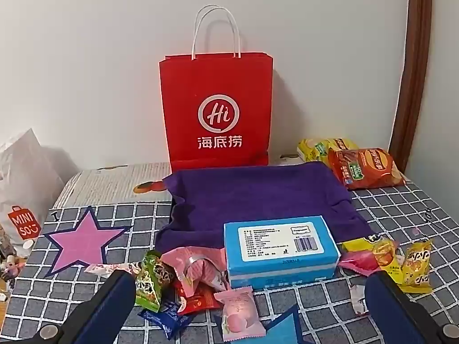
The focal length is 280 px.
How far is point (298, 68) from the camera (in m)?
0.639
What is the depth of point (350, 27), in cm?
59.6
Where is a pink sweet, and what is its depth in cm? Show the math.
Location: (240, 313)
Edge pixels: (221, 317), (257, 310)
Span in the image = sqrt((257 - 221)^2 + (317 - 310)^2) = 37 px
Physical span: about 4.6 cm
Distance = focal length * physical span / span in the image = 280 * 4.6 / 37 = 34.8 cm
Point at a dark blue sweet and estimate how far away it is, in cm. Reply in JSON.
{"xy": [166, 320], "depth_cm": 30.5}
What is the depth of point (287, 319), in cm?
33.5
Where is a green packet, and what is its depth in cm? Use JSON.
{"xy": [149, 281], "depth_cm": 32.4}
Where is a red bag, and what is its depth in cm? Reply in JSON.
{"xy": [216, 111], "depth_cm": 53.7}
